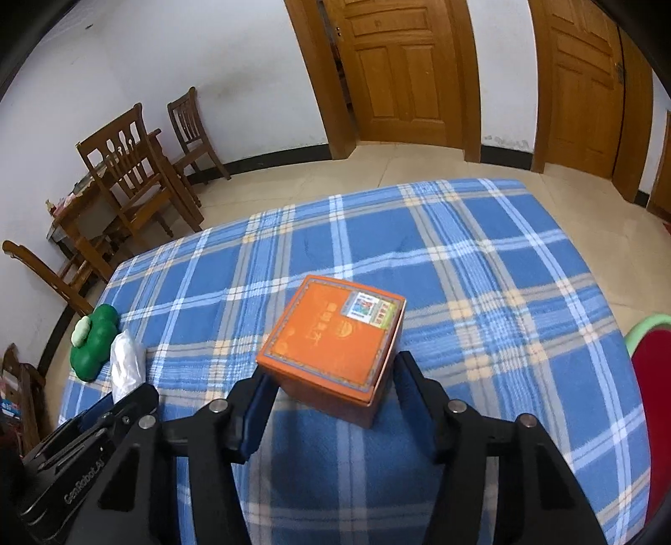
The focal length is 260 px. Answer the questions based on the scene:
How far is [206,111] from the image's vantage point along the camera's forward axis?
1.572m

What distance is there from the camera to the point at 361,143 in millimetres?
1805

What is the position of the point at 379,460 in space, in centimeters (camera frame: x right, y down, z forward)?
(2.0, 8.4, 9.2)

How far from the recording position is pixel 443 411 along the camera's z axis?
0.068 meters

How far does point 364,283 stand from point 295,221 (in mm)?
104

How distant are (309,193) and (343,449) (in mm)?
1454

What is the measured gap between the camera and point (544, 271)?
0.134m

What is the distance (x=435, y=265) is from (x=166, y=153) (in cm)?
279.4

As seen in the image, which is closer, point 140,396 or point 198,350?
point 140,396

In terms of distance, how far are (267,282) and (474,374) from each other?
150 mm

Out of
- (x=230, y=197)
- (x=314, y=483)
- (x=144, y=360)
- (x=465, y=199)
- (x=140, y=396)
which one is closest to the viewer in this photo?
(x=314, y=483)

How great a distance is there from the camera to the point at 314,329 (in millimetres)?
89

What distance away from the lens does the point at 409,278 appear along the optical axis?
0.158 meters

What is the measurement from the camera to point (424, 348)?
125 mm

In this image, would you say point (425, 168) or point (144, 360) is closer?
point (144, 360)

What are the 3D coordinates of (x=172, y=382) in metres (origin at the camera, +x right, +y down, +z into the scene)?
(-0.117, 0.076, 0.145)

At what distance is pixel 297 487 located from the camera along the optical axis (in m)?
0.089

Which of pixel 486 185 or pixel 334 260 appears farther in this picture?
pixel 486 185

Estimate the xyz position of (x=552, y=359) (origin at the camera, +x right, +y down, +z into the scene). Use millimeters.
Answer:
(118, 44, 96)

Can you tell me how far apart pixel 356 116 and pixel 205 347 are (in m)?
1.958

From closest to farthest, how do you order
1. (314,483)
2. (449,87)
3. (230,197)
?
1. (314,483)
2. (449,87)
3. (230,197)

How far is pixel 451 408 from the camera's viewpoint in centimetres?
6.7

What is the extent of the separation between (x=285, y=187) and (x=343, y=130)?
1.878 feet
